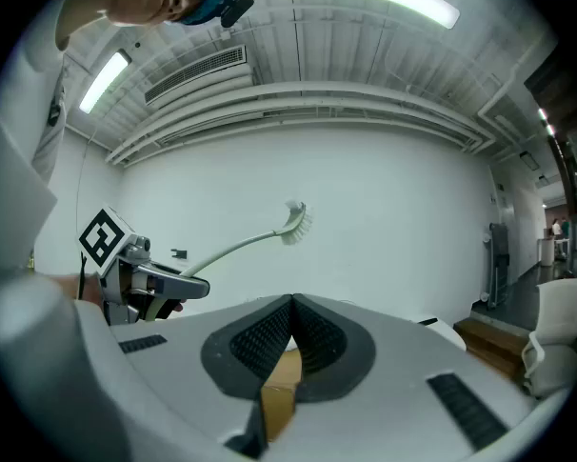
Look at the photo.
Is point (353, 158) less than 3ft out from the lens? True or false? False.
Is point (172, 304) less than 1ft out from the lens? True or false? True.
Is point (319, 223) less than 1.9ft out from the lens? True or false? False.
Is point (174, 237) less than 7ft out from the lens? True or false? True.
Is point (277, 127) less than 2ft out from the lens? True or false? False.
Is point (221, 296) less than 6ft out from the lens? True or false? True.
